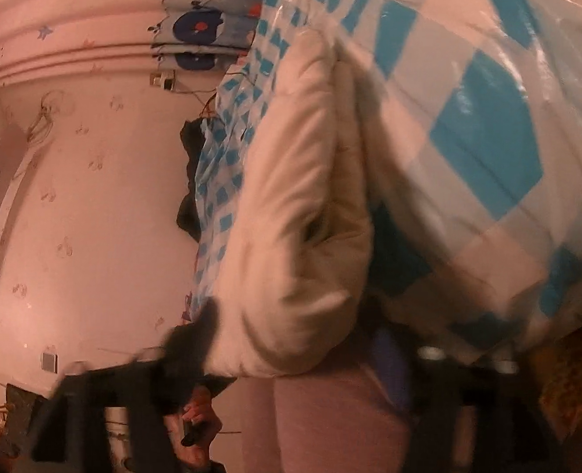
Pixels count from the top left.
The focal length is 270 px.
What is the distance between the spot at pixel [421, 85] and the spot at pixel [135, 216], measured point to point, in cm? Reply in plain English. Straight-line distance, the spot at pixel [421, 85] to the spot at pixel [135, 216]: 128.3 centimeters.
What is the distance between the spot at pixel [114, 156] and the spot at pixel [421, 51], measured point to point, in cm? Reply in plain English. Straight-line distance, the spot at pixel [114, 156] to the spot at pixel [421, 51]: 157.9 centimeters.
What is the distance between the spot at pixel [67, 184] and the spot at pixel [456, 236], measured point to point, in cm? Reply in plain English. Straight-line distance, the spot at pixel [67, 184] to the spot at pixel [456, 236]: 163.9 centimeters.
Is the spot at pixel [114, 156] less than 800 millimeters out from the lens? Nope.
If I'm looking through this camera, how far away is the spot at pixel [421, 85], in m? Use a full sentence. The distance from the camera to the spot at pixel [421, 85] is 0.123 meters.
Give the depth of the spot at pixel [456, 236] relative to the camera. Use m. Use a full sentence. In this image, the depth of the spot at pixel [456, 236] is roughly 0.115 meters.
